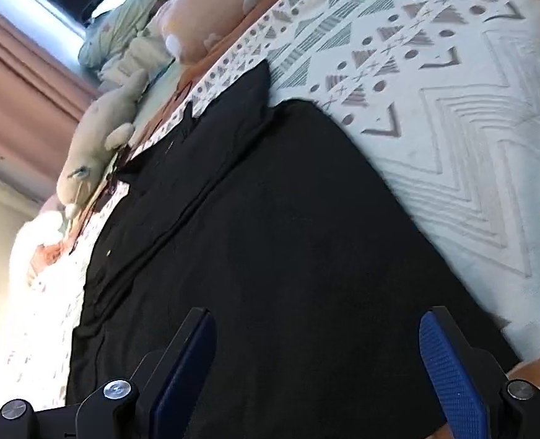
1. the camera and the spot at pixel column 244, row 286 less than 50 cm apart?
Yes.
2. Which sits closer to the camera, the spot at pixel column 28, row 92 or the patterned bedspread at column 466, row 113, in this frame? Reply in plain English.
The nearer one is the patterned bedspread at column 466, row 113.
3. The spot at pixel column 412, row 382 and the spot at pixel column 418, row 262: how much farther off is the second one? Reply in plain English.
About 4.3 cm further away.
